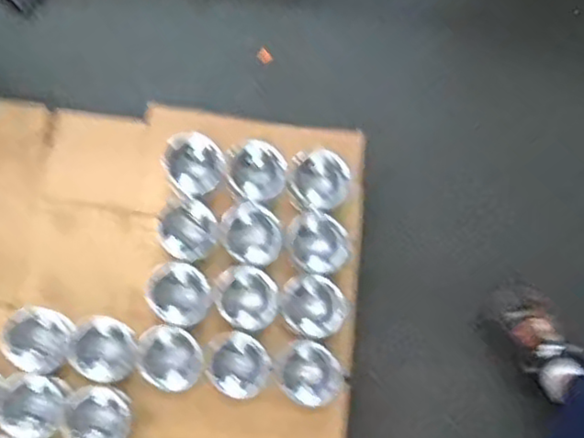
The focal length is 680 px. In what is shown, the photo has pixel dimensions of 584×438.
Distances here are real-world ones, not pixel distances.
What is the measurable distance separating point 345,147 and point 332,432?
1.563 ft

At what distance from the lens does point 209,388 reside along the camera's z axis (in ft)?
3.599

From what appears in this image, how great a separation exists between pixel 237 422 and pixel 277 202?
35.9 cm

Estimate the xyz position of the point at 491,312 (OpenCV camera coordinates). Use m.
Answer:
(0.350, 0.164, 1.240)

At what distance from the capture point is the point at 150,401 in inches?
42.81

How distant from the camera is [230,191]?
112.1cm

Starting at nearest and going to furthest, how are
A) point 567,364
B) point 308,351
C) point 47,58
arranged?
point 308,351, point 567,364, point 47,58

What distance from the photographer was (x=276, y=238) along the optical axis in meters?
1.121

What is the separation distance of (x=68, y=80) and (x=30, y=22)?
0.434 ft

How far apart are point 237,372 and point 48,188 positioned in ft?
1.445

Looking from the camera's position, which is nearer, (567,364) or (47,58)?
(567,364)

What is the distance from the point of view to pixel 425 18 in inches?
71.36

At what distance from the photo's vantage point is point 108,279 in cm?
113.6

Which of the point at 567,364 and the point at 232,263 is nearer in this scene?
the point at 232,263

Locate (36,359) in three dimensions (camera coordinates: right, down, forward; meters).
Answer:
(-0.394, 0.216, 1.037)

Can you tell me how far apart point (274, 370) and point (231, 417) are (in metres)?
0.107

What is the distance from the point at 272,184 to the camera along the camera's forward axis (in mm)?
1120

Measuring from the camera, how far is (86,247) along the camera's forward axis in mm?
1133

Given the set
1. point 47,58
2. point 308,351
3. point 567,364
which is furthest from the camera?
point 47,58

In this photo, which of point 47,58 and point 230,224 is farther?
point 47,58

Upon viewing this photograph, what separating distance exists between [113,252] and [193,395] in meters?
0.269

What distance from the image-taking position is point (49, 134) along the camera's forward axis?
3.766 feet

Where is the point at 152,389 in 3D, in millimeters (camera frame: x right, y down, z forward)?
(-222, 272, 1088)
